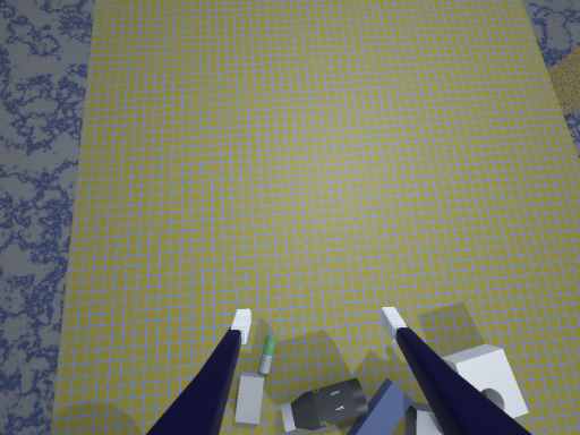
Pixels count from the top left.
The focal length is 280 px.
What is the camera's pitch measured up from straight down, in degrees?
~14°
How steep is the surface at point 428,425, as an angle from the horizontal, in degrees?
~0°
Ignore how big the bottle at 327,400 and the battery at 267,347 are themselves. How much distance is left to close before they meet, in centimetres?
~4.3 centimetres
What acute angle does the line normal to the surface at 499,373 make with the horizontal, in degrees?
~90°
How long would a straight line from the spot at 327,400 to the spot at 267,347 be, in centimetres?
~10.4 centimetres
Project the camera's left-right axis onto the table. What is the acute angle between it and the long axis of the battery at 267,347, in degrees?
~77°
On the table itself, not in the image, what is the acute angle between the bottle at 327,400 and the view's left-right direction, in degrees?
~14°
